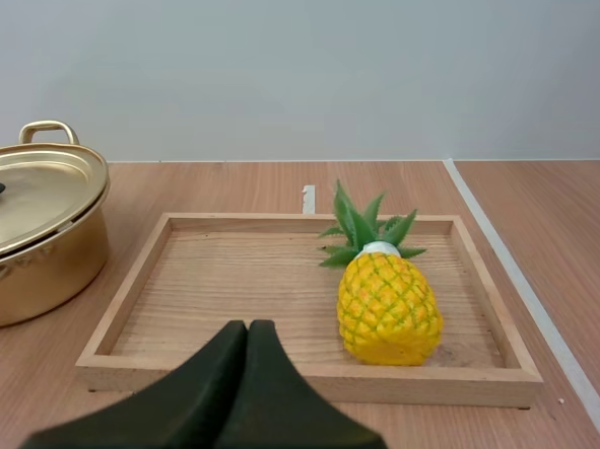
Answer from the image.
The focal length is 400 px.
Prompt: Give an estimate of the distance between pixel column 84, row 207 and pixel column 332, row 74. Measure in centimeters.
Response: Approximately 27.5 cm.

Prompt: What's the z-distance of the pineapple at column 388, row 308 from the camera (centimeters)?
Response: Approximately 20.3 cm.

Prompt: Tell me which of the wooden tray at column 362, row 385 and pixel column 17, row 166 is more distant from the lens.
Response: Pixel column 17, row 166.

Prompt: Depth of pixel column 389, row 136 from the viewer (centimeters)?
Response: Approximately 45.7 cm.

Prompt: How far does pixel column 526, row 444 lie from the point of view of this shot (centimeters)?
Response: Approximately 20.5 cm.

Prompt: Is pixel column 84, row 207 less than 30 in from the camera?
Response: Yep.

